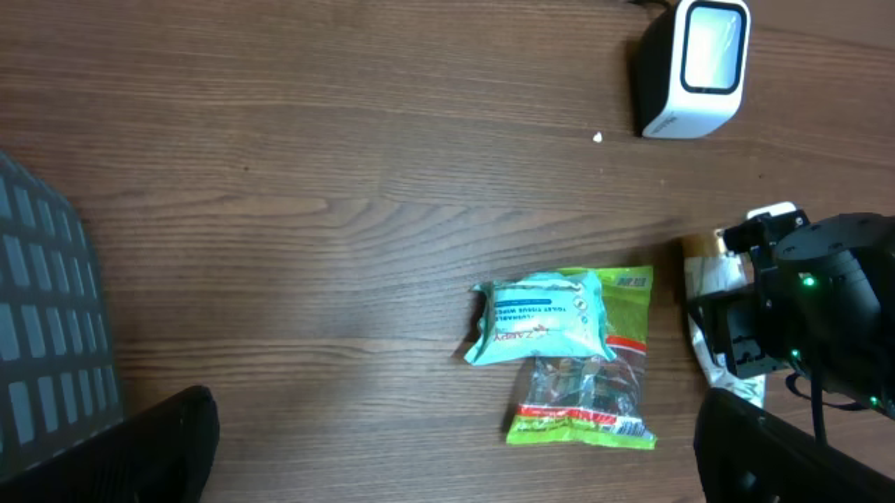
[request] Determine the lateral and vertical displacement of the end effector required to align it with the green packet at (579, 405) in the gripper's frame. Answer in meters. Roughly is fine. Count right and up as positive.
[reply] 0.12, -0.23
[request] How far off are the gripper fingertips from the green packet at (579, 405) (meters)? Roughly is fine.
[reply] 0.35
